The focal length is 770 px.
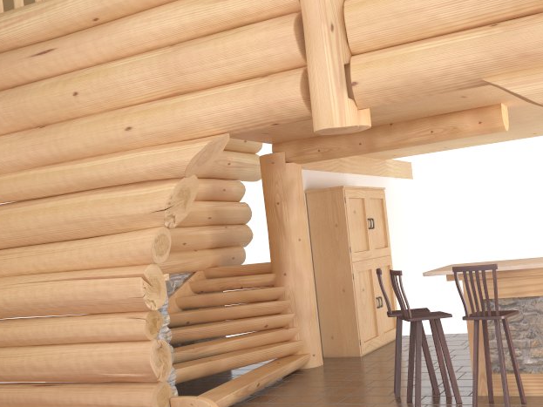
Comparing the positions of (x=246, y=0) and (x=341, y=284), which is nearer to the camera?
(x=246, y=0)

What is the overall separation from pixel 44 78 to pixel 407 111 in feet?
13.2

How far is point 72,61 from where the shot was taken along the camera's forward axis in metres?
7.88

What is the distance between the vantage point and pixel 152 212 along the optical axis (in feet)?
24.4

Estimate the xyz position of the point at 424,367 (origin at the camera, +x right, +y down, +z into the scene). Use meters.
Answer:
(1.87, 2.01, 9.48)

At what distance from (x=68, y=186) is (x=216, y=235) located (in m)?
3.53

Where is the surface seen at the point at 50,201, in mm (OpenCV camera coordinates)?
(-2335, -20, 8051)

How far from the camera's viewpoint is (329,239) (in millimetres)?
11013

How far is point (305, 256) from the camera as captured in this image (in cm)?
1045

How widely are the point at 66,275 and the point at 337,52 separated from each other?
11.8 ft

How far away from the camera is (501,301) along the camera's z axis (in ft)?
24.9

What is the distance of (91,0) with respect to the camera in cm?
769

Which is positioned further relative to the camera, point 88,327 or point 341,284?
point 341,284

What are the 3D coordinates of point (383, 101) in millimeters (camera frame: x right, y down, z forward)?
(918, -832, 6464)

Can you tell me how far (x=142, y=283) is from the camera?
7.38 metres

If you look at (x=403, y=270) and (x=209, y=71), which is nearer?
(x=209, y=71)

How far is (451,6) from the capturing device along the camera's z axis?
6.11 m

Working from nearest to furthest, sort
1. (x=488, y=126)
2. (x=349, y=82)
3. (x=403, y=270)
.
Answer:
(x=349, y=82) → (x=488, y=126) → (x=403, y=270)

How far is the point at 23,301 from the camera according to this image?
797cm

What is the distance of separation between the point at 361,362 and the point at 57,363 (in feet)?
13.8

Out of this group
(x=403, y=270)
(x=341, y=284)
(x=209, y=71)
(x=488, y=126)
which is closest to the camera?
(x=209, y=71)

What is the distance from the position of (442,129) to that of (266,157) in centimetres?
234

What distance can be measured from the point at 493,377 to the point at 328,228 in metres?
3.95
